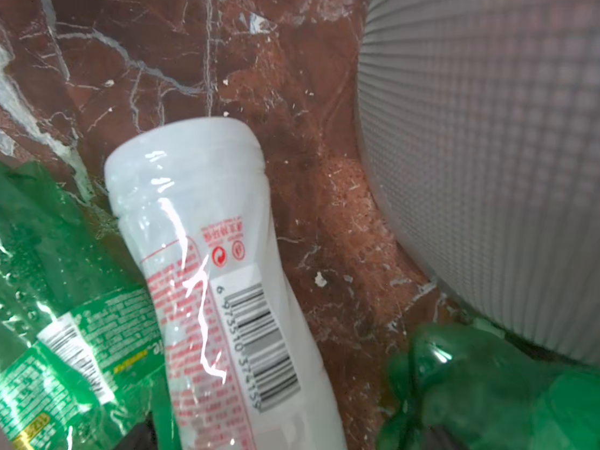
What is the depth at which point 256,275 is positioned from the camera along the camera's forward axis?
0.115 m

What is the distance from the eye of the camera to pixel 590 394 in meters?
0.115

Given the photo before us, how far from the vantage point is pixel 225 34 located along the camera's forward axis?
0.184 m

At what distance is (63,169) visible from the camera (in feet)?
0.562

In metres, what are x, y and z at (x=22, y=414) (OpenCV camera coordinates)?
(-0.101, 0.064, 0.126)

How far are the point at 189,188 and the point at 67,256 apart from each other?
0.055 meters

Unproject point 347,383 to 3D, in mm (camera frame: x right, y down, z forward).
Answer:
(20, 66, 160)

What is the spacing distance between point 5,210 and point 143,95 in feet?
0.273

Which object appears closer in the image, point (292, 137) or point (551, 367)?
point (551, 367)

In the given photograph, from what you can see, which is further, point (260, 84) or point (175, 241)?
point (260, 84)

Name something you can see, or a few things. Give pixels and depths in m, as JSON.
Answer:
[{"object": "milky-white bottle", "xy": [227, 309], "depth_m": 0.109}]

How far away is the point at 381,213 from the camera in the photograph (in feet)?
0.562

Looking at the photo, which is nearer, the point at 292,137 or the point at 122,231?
the point at 122,231

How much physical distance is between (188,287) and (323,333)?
0.246ft

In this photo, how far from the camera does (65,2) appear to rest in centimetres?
18.5

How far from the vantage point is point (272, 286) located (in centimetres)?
11.9

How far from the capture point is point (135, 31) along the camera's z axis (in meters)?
0.183

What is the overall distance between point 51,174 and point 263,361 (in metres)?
0.140
